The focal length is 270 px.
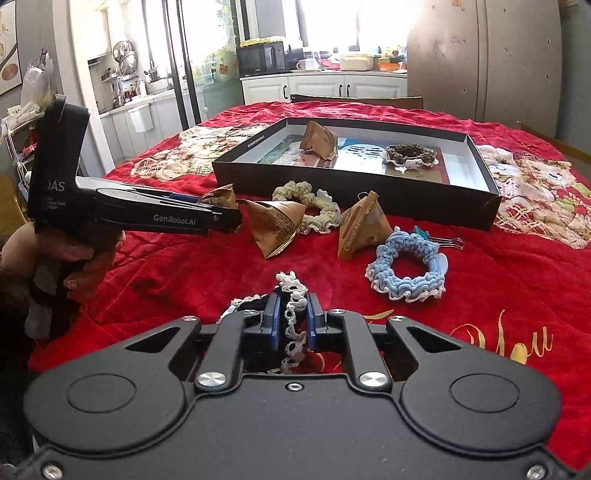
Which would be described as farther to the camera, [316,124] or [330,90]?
[330,90]

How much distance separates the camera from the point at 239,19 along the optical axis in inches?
76.28

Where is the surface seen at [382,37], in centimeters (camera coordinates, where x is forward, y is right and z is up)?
(172.3, 71.4, 156.7)

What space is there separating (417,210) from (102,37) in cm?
455.4

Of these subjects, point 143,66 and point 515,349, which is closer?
point 515,349

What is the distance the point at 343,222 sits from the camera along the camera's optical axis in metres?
0.234

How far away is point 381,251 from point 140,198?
0.597 ft

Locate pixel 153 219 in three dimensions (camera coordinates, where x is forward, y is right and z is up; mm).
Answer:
(172, -96, 9)

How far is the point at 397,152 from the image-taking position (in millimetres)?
357

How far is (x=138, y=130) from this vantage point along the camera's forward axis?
8.580 feet

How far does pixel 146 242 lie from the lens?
0.267 meters

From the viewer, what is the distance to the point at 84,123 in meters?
0.128

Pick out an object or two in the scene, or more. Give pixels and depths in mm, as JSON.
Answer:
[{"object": "brown packet", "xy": [360, 230], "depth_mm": 212}]

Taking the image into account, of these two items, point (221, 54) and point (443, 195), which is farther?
point (221, 54)

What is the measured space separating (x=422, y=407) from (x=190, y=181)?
397 mm

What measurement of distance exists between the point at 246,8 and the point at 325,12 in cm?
74.6

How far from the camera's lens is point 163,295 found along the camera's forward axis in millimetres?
199

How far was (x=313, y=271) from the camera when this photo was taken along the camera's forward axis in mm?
210
